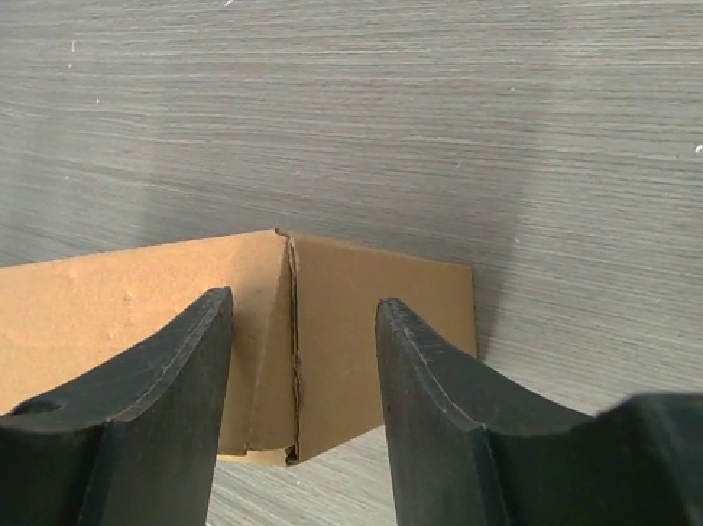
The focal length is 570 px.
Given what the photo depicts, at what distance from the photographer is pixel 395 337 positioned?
117 mm

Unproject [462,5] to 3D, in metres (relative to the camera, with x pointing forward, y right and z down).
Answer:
(0.322, 0.063, -0.148)

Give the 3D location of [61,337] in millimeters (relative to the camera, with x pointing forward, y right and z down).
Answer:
(180, -95, 25)

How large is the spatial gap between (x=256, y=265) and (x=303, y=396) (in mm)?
38

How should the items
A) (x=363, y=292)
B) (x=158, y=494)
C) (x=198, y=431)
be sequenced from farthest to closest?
1. (x=363, y=292)
2. (x=198, y=431)
3. (x=158, y=494)

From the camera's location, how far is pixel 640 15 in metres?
0.281

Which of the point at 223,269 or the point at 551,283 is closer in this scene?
the point at 223,269

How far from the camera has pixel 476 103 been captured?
31.6cm

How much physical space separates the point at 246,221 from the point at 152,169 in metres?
0.103

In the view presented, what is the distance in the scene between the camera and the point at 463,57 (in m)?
0.321

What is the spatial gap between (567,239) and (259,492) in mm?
248

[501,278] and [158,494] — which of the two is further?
[501,278]

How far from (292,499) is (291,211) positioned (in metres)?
0.183

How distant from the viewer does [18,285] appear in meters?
0.208

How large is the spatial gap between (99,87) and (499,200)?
1.152 feet

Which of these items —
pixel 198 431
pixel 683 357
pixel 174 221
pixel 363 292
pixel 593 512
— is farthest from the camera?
pixel 174 221

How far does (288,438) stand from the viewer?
146 mm

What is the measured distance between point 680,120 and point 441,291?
0.455 ft

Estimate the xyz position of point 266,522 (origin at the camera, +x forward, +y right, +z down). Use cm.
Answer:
(36.9, -5.5, 16.8)

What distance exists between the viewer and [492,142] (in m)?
0.312

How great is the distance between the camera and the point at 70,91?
0.478 metres

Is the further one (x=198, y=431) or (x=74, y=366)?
(x=74, y=366)

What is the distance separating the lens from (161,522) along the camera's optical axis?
83mm
